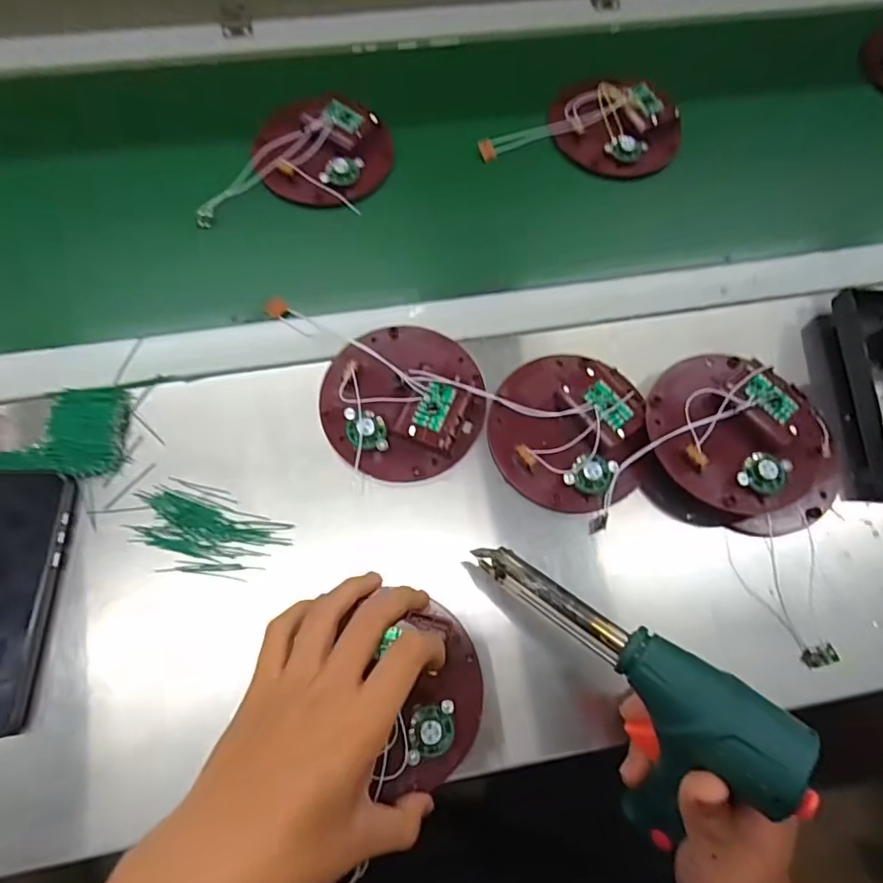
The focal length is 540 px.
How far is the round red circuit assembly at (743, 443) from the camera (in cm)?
38.6
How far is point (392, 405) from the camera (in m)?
0.389
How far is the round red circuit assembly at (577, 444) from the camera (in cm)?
39.8
